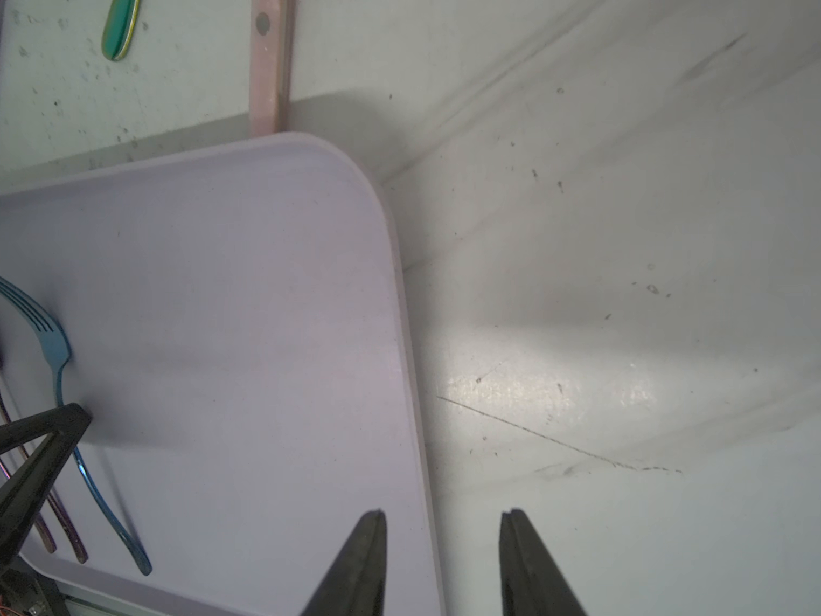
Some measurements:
Left or right: which way must the jaws travel to line up with the tray at (276,336)? Answer: Confirmed: left.
How far must the end effector move forward until its tips are level with the tray at (276,336)? A rough figure will do. Answer: That'd be 8 cm.
